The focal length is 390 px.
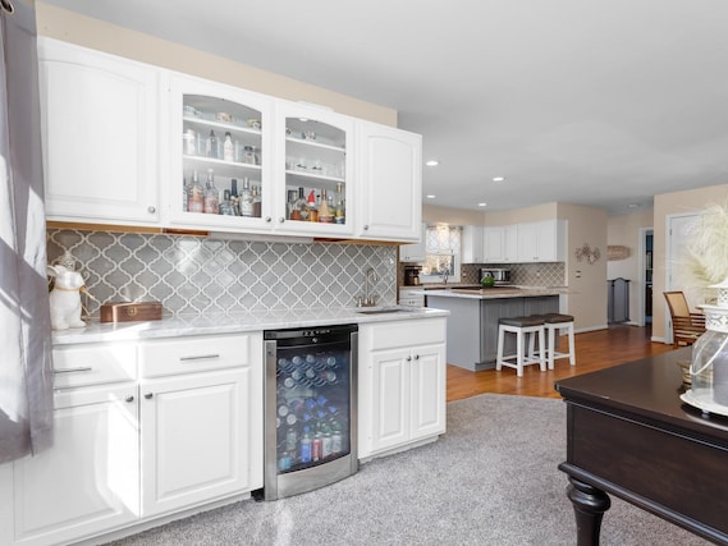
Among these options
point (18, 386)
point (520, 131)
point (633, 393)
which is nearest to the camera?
point (633, 393)

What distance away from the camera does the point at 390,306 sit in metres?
3.01

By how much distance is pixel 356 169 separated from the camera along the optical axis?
8.38 ft

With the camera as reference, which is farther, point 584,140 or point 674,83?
point 584,140

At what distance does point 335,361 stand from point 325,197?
105 cm

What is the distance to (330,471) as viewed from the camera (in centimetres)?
216

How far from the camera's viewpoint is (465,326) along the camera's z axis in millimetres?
4954

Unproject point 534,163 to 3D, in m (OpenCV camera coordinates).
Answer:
(2.08, -1.34, 4.72)

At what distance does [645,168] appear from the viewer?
4881 millimetres

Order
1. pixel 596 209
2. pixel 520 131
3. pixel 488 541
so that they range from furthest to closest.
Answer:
1. pixel 596 209
2. pixel 520 131
3. pixel 488 541

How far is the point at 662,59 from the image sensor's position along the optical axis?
2397 millimetres

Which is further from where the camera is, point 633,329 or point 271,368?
point 633,329

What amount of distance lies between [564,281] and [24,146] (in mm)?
7783

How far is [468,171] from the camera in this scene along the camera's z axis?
515 cm

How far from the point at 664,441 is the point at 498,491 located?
144 centimetres

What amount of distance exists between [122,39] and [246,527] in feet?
8.68

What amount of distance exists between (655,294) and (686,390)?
6.90 meters

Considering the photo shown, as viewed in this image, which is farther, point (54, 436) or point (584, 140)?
point (584, 140)

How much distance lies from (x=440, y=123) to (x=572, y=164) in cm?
226

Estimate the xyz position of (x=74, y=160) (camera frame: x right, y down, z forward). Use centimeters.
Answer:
(-132, -51, 178)

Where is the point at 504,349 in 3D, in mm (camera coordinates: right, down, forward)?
(1823, 995, 5013)

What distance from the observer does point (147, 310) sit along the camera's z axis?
2060mm

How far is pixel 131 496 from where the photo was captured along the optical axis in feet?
5.54
